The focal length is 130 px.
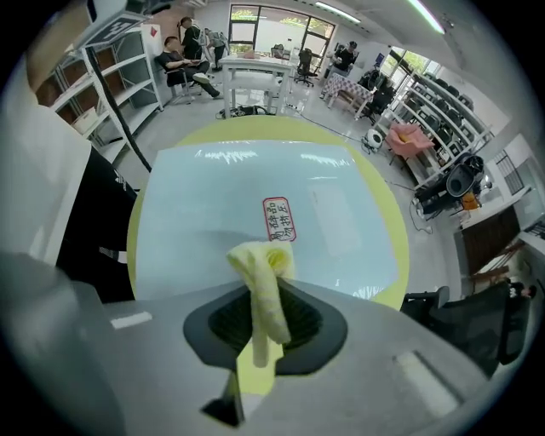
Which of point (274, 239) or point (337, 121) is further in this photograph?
point (337, 121)

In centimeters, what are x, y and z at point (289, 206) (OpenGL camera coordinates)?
(2.2, 0.9, -14.0)

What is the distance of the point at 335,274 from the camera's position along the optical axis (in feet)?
0.392

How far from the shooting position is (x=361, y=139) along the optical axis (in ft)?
5.990

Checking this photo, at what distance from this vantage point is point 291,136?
0.934 feet

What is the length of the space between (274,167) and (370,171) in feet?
0.989

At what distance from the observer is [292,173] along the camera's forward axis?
0.521 feet

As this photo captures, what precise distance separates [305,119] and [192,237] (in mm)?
2302

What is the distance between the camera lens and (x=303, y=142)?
7.42 inches

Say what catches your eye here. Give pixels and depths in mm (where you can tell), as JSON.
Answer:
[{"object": "cloth", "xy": [266, 271]}, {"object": "board", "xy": [213, 197], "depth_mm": 132}]

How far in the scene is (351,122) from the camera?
2.131 meters

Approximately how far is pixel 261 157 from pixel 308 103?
306.4cm

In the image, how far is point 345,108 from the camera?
8.222 feet

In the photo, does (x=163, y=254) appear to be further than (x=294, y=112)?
No

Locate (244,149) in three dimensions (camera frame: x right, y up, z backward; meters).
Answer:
(-0.033, 0.089, -0.163)

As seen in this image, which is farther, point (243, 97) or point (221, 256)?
point (243, 97)

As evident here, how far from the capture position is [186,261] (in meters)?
0.106
